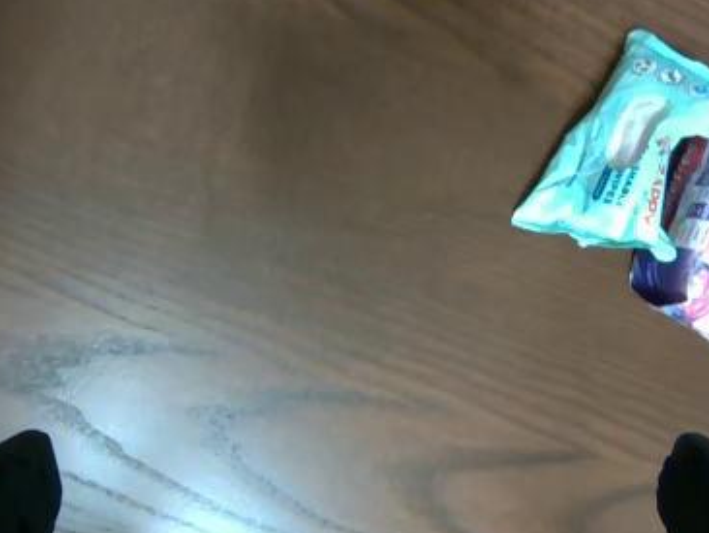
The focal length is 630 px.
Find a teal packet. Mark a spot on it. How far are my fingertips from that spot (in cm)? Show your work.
Where the fingertips would meet: at (352, 468), depth ~ 9.5 cm
Teal packet: at (671, 101), depth ~ 31.7 cm
Forward = object depth - fingertip depth = 31.7 - 9.5 = 22.2 cm
Right of the fingertips ~ 15.9 cm
Down from the fingertips ~ -10.7 cm
Straight-line distance = sqrt(forward**2 + right**2 + down**2) = sqrt(22.2**2 + 15.9**2 + (-10.7)**2) = 29.3 cm
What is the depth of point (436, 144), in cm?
33.5
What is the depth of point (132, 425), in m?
0.31
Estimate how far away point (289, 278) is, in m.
0.32
